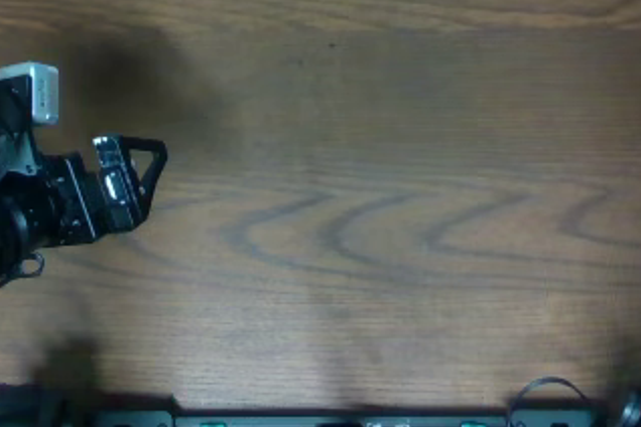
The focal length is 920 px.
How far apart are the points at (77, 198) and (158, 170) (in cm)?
7.9
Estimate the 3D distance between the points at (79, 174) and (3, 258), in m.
0.073
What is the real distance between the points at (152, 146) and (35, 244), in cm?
11.2
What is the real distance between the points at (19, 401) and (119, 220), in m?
0.187
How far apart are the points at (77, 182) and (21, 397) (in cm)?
20.8
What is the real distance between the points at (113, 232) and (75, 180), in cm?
5.1
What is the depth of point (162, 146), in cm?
69.5
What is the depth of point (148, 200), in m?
0.656
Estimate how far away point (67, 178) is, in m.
0.620
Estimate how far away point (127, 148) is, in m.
0.642
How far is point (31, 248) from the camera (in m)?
0.619
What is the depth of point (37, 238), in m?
0.619
